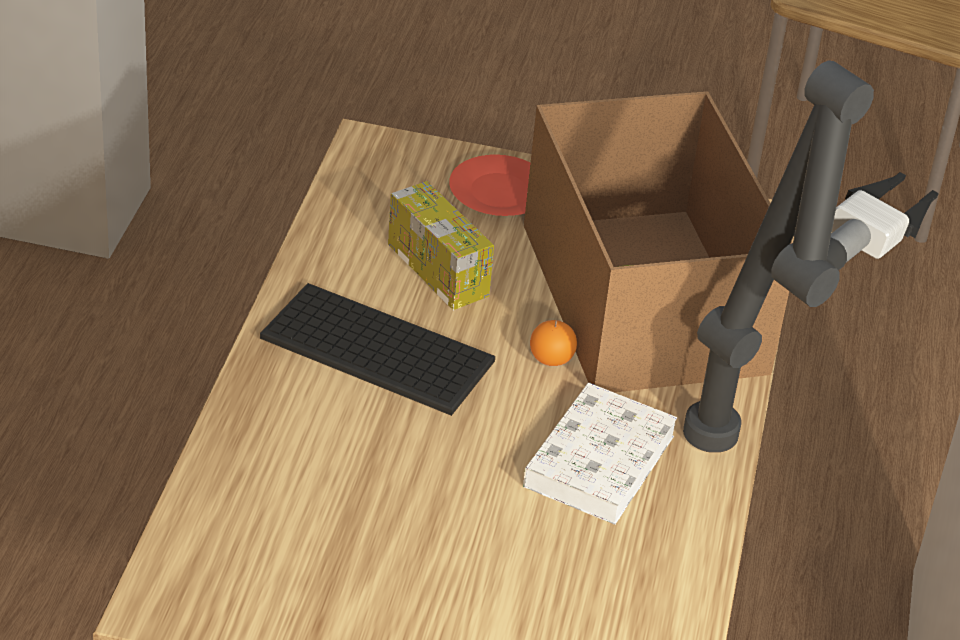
Determine the distance from point column 339, row 354 to the plate located at column 492, row 184. A rough figure will do.
0.5 metres
what depth is point column 399, row 611 at
A rough figure will do.
2.6 metres
In the actual world, the keyboard located at column 378, row 348 is how far from the box located at column 440, row 245? A rough figure will do.
0.2 metres
Roughly how far is point column 383, row 236 from the book located at column 600, row 453 in the actual scene? A rough figure will do.
0.6 metres
Nearer to camera: the book located at column 600, row 453, or the plate located at column 492, row 184?
the book
what is distance of the keyboard located at column 378, row 348 to the camera
A rough figure will do.
2.9 metres
Which one is more distant from the lens: the box located at column 440, row 245 or point column 509, row 21?
point column 509, row 21
what is distance of point column 778, row 198 to the camera
A rough figure will do.
2.7 metres
